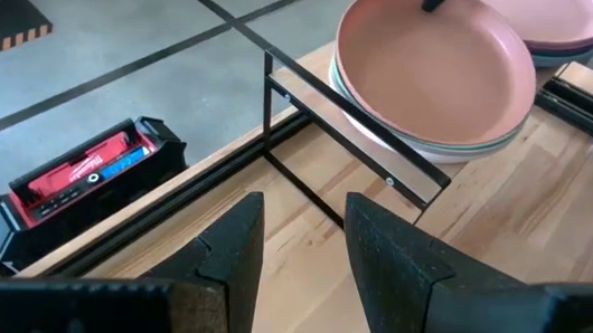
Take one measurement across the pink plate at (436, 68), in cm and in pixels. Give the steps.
Real size ≈ 18.3 cm
Opposite edges: (337, 38), (534, 90)
Size in pixels = √((534 - 337)² + (90 - 38)²) = 204 px
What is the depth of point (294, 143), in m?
0.515
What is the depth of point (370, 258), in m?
0.084
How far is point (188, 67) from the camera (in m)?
1.969
